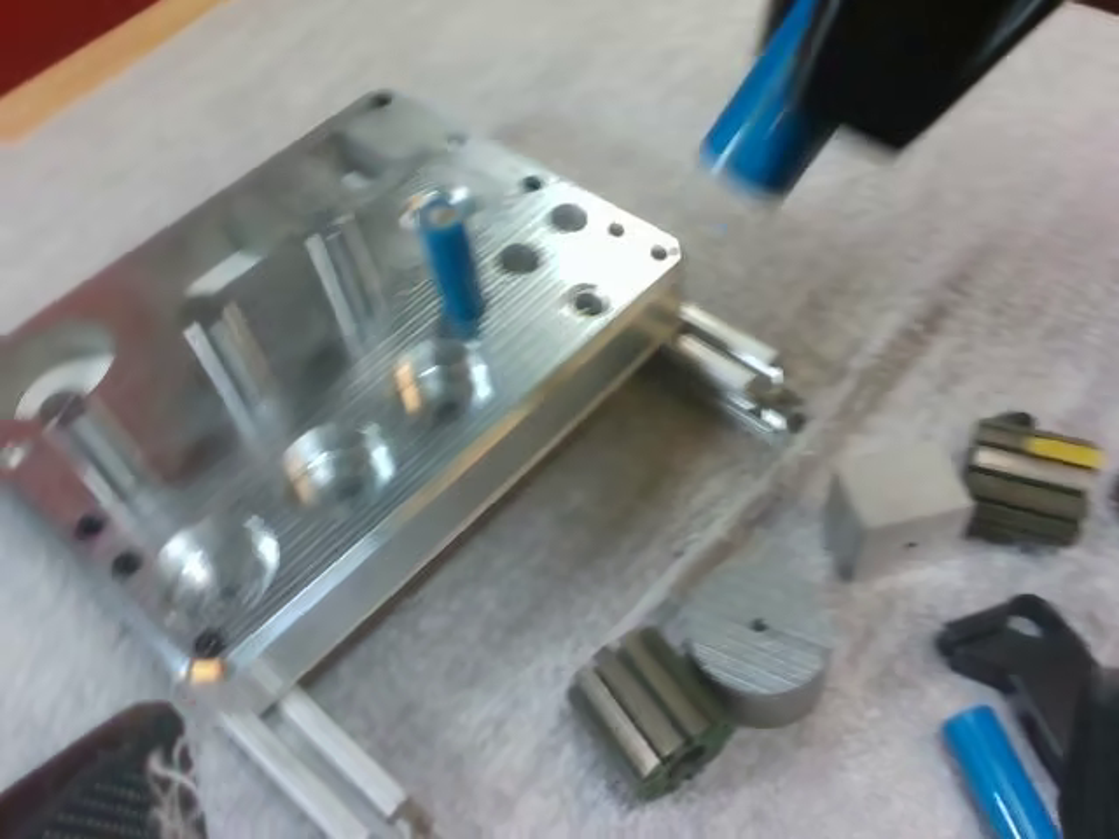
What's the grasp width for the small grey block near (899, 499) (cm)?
5.0 cm.
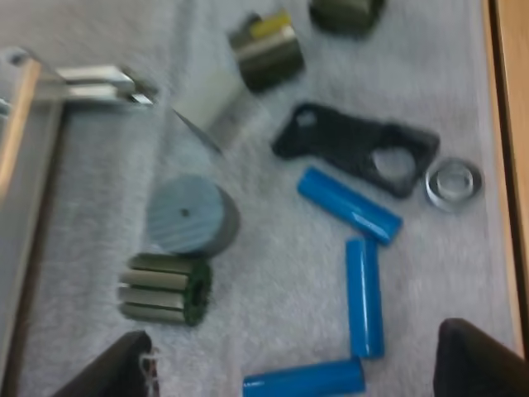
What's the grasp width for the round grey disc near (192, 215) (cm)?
5.3 cm.
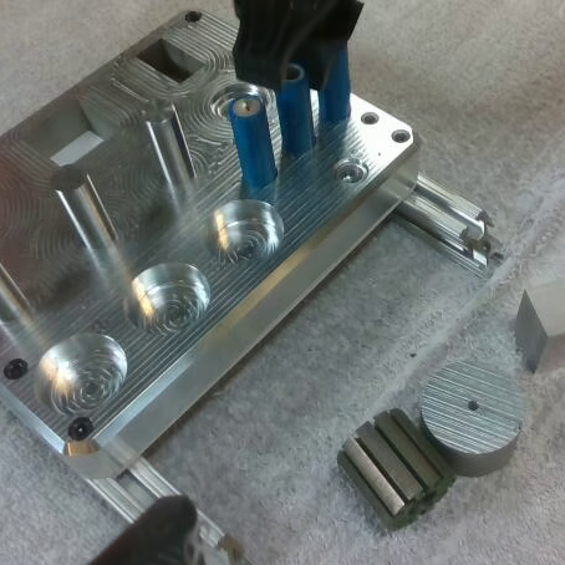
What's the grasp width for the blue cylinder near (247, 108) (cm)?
1.6 cm.
